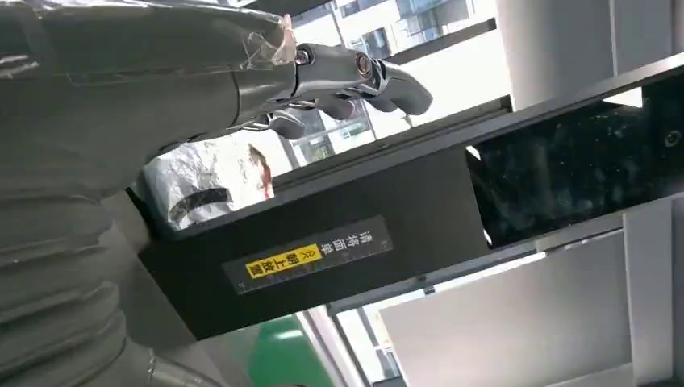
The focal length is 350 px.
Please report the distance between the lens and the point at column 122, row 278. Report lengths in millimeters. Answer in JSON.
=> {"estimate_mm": 432}
